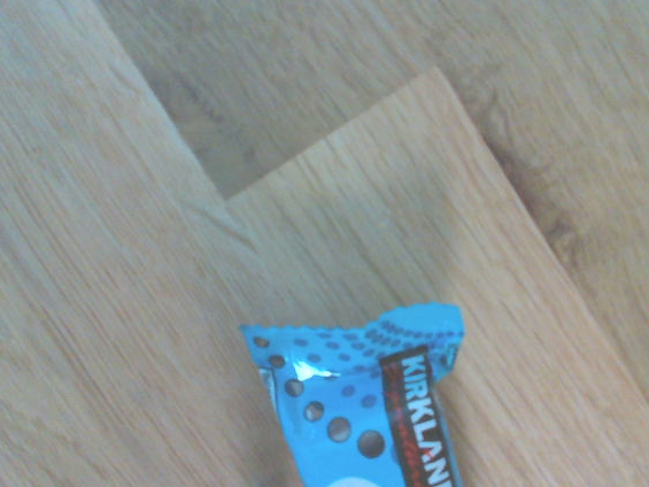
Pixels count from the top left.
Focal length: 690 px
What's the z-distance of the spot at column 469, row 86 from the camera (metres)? about 0.139 m
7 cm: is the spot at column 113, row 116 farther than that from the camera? yes
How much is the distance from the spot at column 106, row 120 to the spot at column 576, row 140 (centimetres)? about 9.5 cm
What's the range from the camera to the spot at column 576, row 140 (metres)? about 0.140 m
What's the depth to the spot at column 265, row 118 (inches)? about 5.5 in
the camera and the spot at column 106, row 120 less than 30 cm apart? yes
